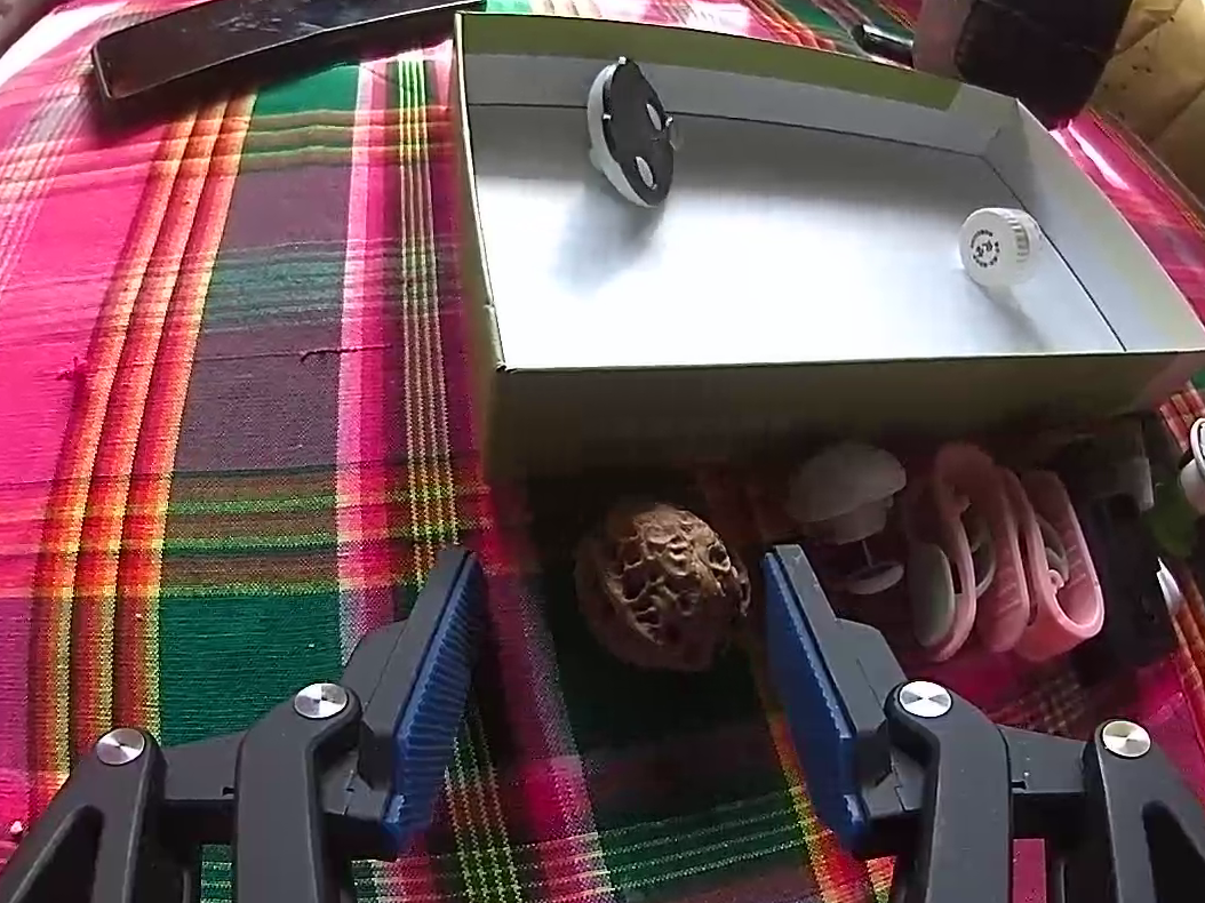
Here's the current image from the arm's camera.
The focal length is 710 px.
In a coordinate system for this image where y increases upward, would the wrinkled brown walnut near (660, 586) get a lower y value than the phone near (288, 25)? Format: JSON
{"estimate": "yes"}

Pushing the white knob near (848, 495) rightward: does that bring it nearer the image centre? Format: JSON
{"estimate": "no"}

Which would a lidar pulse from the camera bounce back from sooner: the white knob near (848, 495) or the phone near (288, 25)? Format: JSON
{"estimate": "the white knob"}

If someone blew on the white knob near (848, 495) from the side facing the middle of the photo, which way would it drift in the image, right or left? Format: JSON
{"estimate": "right"}

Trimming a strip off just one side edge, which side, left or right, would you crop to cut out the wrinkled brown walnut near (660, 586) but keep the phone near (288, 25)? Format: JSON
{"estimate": "right"}

